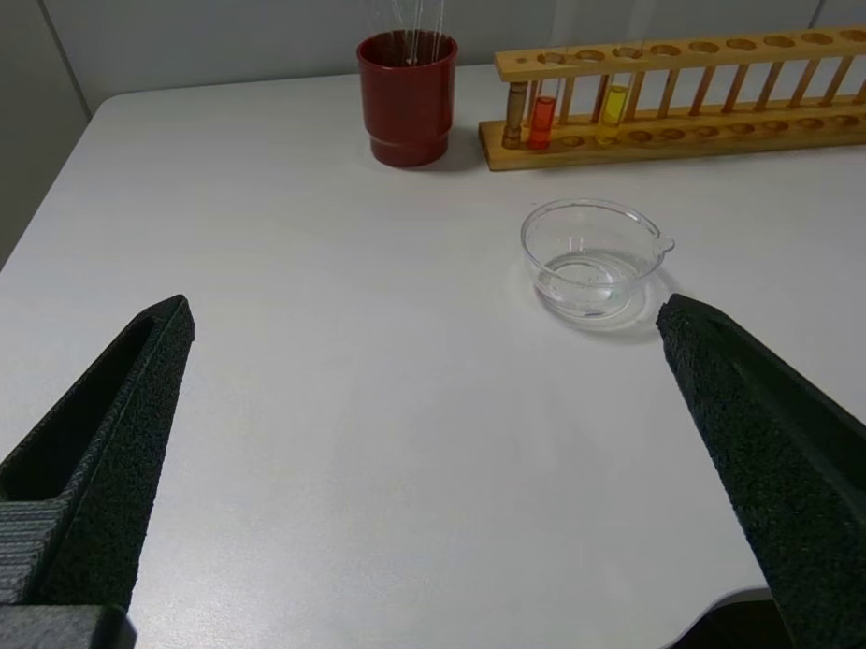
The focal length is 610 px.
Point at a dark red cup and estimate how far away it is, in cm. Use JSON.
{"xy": [418, 127], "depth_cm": 49.4}
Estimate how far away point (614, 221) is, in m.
0.442
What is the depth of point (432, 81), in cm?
46.5
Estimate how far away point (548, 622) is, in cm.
26.2
